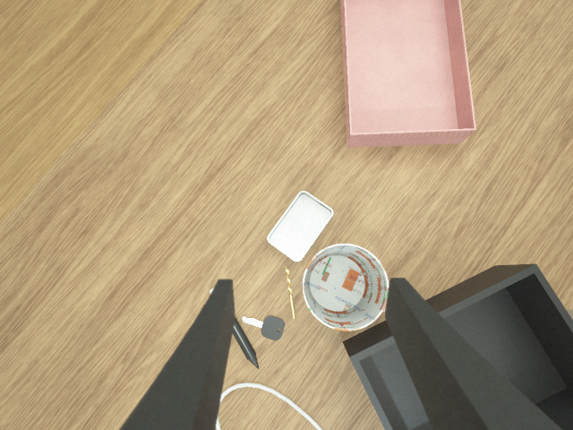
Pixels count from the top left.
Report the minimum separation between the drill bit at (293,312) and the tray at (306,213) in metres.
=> 0.01
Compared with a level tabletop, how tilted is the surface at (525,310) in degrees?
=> 90
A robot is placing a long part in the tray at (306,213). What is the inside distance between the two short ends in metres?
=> 0.08
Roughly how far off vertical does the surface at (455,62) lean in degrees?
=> 1
